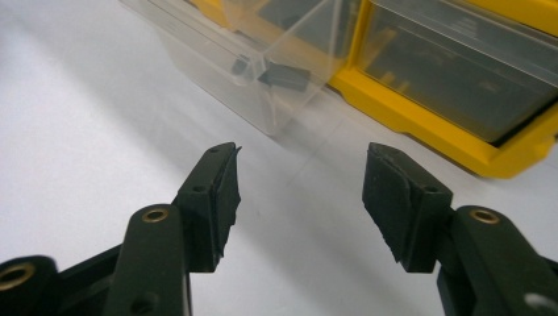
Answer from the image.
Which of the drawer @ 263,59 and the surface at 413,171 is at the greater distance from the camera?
The drawer @ 263,59.
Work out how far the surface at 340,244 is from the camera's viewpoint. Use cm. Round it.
19 centimeters.
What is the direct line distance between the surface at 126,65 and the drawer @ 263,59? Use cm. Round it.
21 centimeters.
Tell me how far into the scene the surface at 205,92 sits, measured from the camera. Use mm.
262 millimeters.
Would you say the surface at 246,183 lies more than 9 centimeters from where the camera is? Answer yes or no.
Yes.
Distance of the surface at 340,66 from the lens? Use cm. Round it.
23 centimeters.
